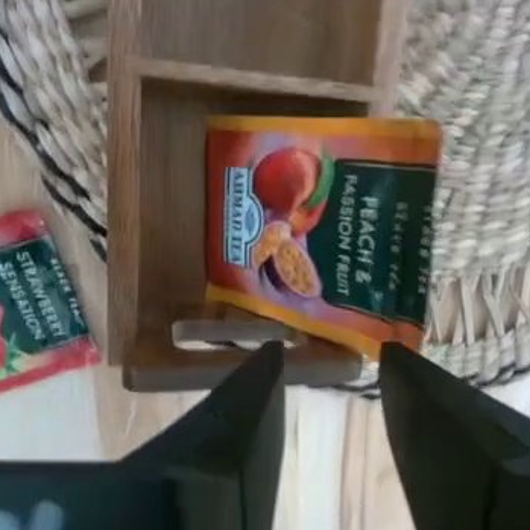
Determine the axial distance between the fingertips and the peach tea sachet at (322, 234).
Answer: 4 cm
